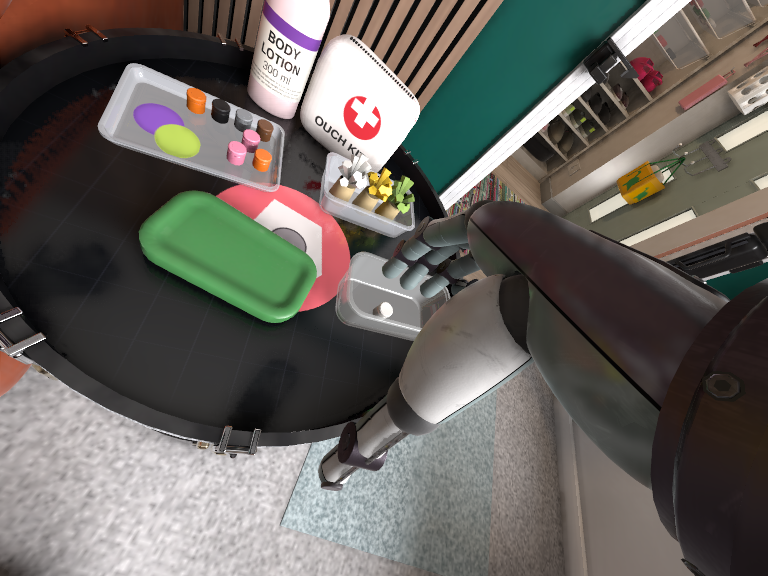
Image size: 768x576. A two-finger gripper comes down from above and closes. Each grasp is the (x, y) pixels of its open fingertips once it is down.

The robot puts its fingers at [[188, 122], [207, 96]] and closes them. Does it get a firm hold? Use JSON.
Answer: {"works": true}

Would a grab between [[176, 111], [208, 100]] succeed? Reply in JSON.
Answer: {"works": true}

